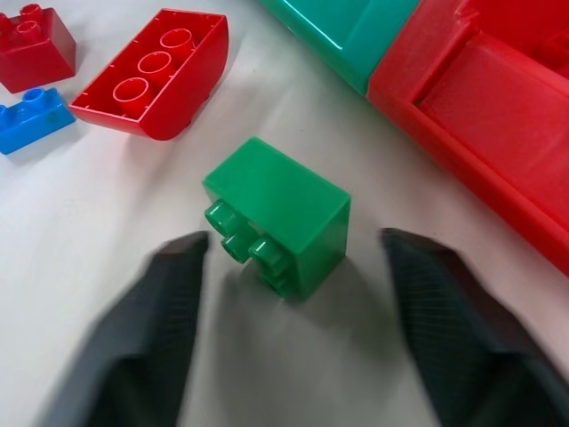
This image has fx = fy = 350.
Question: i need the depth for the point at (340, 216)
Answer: 0.087 m.

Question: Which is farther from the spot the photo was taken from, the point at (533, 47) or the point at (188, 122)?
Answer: The point at (188, 122).

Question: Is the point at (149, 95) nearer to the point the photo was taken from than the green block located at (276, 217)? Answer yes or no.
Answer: No.

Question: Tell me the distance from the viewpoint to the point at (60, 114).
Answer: 0.149 m.

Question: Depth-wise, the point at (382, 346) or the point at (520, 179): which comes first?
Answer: The point at (520, 179).

